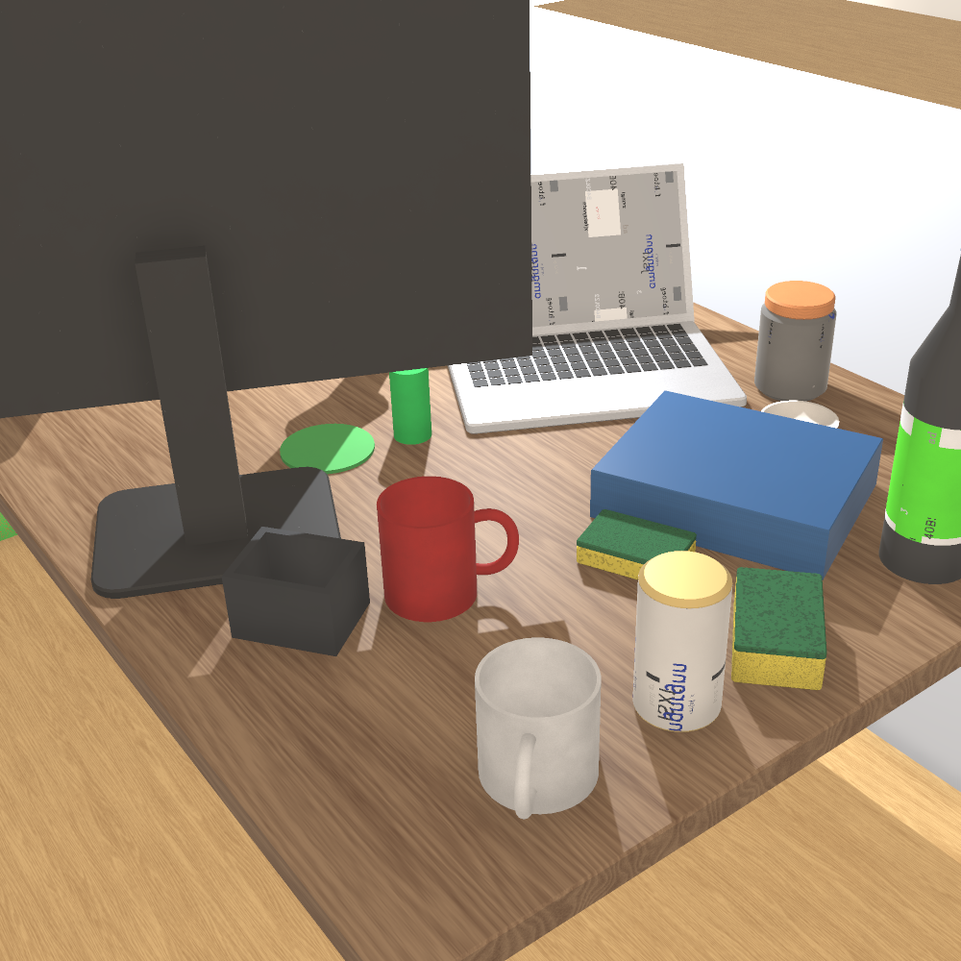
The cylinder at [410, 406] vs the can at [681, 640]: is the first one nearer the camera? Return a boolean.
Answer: False
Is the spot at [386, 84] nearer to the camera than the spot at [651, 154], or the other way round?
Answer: The spot at [386, 84]
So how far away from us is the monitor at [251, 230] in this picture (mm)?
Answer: 1036 mm
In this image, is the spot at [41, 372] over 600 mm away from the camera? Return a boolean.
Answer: True
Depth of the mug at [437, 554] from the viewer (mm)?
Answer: 1023 mm
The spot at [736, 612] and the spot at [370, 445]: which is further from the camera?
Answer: The spot at [370, 445]
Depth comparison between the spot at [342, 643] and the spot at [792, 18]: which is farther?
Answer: The spot at [792, 18]
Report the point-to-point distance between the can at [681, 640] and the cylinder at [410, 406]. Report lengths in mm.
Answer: 488 mm
